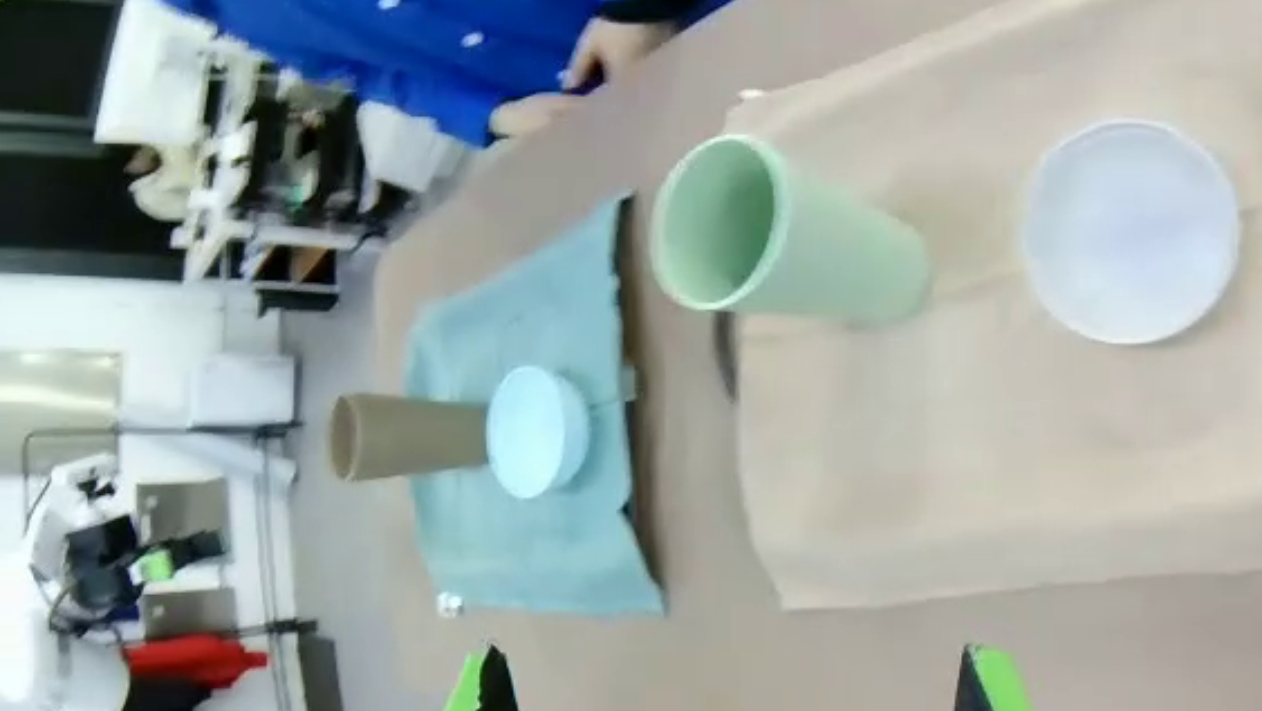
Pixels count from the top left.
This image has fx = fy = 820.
1. Please work out how wide the pale green cup is.
Options: 2.9 inches | 1.6 inches
2.9 inches
2. How far apart, point to point, are the white bowl at (x=539, y=416) and the pale green cup at (x=817, y=256)?
Options: 29.6 inches | 14.0 inches | 3.1 inches | 6.6 inches
14.0 inches
